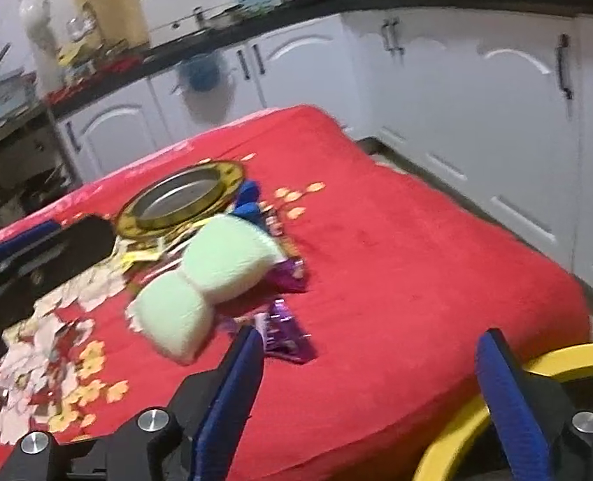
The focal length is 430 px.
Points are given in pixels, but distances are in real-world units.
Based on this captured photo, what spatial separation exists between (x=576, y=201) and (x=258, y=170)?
65.2 cm

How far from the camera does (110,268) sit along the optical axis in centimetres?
47.3

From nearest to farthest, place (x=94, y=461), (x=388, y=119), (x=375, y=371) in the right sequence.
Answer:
1. (x=94, y=461)
2. (x=375, y=371)
3. (x=388, y=119)

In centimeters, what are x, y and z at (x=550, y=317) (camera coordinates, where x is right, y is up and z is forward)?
(18.6, -5.9, 27.5)

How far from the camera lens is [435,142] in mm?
1307

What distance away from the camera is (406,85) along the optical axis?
1.333 meters

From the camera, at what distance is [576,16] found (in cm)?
54.1

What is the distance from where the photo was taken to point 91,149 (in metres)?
1.615

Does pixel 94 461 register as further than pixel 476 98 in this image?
No

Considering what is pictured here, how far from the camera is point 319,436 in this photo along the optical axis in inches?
9.70

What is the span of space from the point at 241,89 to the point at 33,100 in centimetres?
89.9

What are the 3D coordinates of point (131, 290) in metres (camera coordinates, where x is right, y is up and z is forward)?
(-0.173, -0.052, 0.421)

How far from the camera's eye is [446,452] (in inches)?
9.97

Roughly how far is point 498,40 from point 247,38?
1.076 metres

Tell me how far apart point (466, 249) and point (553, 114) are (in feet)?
1.939

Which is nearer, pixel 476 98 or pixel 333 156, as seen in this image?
pixel 333 156

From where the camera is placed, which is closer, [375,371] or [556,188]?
[375,371]

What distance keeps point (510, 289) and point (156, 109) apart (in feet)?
5.276

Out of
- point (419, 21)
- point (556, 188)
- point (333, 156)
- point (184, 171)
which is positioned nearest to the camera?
point (333, 156)

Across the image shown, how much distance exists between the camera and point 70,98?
148.9 cm

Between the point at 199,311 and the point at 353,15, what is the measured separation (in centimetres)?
152.0

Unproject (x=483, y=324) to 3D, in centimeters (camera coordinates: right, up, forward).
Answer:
(12.7, -6.0, 27.2)

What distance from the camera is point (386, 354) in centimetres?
27.6
